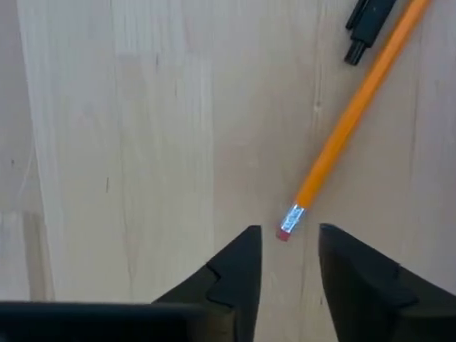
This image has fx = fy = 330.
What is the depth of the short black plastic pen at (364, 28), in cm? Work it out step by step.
True span ≈ 1.4 cm
Opposite edges: (349, 20), (377, 35)
Span in the image = √((377 − 349)² + (35 − 20)²) = 32 px
Distance = focal length × true span ÷ span in the image = 330 × 1.4 ÷ 32 = 14.4 cm
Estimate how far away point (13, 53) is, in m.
0.15
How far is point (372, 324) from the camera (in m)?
0.07
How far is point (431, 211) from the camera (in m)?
0.15
